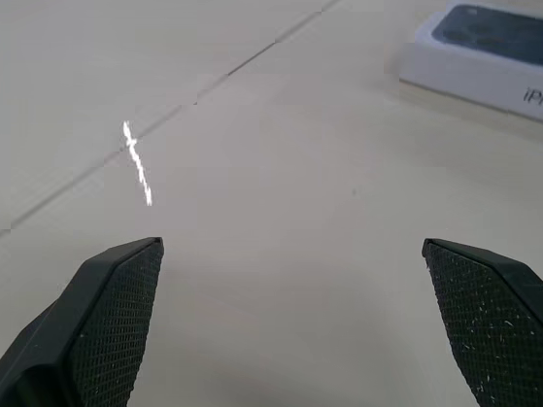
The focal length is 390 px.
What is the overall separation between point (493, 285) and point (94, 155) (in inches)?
7.61

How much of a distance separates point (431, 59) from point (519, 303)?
21.1 centimetres

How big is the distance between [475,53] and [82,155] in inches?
9.21

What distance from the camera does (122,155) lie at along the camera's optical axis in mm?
203

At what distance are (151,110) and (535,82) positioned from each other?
223 mm

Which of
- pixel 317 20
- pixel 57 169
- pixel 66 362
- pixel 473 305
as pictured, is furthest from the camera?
pixel 317 20

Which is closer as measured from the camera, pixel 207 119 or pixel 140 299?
pixel 140 299

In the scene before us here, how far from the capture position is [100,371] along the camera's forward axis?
0.064 meters

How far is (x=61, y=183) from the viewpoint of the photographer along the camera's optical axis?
188 mm

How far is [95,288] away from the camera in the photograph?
0.067 metres

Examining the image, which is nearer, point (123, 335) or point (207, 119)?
point (123, 335)

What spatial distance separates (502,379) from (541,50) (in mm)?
239

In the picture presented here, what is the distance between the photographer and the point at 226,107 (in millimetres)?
235

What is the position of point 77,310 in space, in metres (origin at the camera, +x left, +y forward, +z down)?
(0.033, 0.062, 0.018)

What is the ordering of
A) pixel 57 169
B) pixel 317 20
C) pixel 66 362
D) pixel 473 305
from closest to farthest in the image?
pixel 66 362
pixel 473 305
pixel 57 169
pixel 317 20

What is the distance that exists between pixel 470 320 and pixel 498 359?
0.011 meters

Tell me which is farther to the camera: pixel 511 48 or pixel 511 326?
pixel 511 48

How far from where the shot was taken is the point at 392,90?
9.83 inches

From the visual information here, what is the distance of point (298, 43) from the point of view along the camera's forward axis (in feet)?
0.968

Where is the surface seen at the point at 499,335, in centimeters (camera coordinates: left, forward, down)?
(-4.3, 7.2, 2.5)

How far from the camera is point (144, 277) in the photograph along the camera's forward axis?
0.088 metres

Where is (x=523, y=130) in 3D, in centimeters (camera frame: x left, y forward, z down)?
(-14.4, 22.2, -4.2)

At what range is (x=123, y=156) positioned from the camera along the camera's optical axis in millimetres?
203
